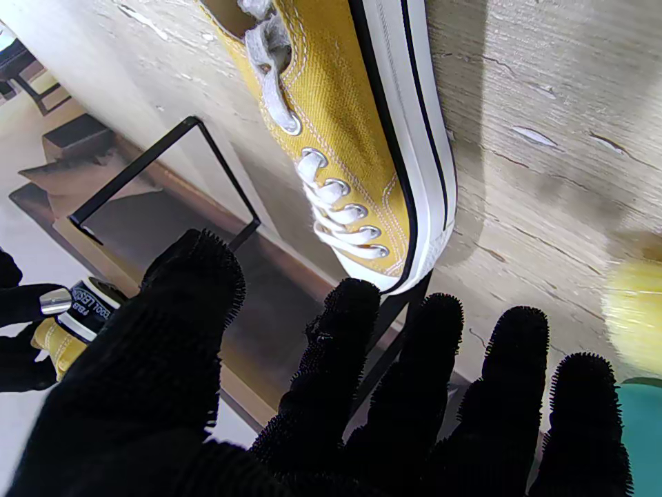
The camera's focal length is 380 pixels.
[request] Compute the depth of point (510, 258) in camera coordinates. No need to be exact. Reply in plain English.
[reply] Point (510, 258) lies at roughly 20 cm from the camera.
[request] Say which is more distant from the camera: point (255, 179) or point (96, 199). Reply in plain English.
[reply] Of the two, point (255, 179) and point (96, 199), the farther is point (255, 179).
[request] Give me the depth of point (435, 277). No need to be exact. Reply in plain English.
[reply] The distance between the lens and point (435, 277) is 29 cm.
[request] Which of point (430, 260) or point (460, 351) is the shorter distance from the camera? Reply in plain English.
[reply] Checking point (430, 260) against point (460, 351), the one with less depth is point (430, 260).
